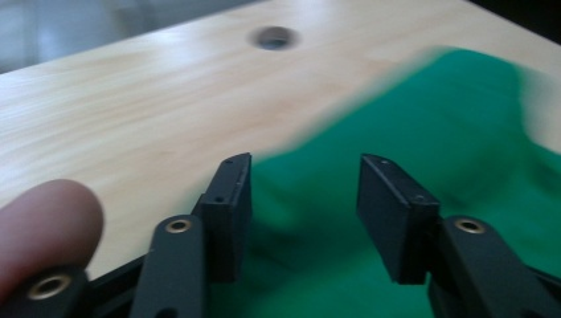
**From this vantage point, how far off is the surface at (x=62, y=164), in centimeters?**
22.1 centimeters.

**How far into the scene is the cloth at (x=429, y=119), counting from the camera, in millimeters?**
238 millimeters.

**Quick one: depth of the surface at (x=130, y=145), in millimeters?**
231 millimeters.

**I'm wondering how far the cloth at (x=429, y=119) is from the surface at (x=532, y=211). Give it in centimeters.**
9.4 centimeters.

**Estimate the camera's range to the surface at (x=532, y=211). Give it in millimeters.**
190 millimeters.

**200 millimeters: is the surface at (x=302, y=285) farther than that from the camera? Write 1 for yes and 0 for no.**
0

